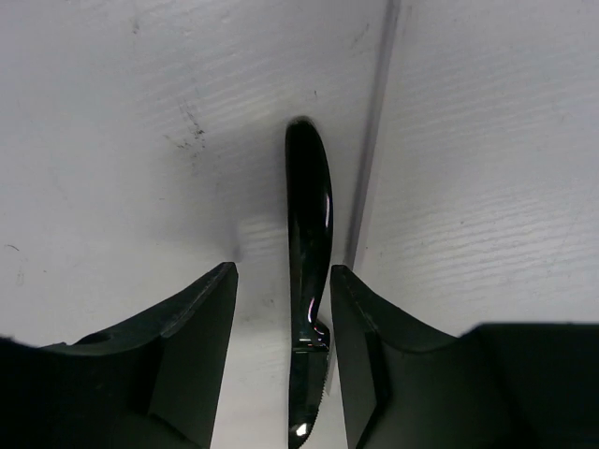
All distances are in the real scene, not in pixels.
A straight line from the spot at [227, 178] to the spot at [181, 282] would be 0.056 m long.
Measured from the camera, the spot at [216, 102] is 0.118 m away.
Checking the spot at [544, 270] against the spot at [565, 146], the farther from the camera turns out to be the spot at [544, 270].
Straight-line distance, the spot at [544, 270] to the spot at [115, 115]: 0.182 m.
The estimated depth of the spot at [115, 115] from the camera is 0.120 m.
